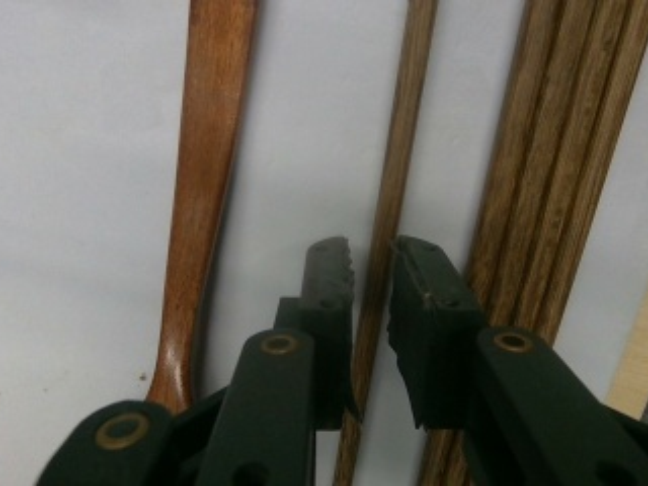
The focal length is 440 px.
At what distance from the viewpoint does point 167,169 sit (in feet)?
0.374

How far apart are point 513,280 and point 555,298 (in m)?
0.011

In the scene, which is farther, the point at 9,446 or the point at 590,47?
the point at 9,446

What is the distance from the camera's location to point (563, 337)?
11.4 centimetres

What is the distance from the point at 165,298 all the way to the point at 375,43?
0.083m

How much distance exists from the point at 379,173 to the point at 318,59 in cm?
3.1

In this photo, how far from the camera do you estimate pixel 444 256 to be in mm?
85

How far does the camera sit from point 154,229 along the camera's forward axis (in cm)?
11.7

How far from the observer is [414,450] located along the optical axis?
124 mm

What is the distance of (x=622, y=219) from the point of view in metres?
0.107

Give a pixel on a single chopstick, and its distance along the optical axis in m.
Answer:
[389, 203], 0.111 m

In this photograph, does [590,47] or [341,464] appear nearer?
[590,47]

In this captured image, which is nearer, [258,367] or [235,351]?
[258,367]

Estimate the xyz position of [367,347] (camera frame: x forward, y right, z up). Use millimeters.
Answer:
(116, 12, -27)

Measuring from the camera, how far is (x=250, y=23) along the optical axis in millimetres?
100

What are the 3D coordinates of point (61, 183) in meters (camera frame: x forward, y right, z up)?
(0.117, -0.069, 0.016)

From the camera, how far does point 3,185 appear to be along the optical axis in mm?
118

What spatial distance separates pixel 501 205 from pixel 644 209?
0.121ft
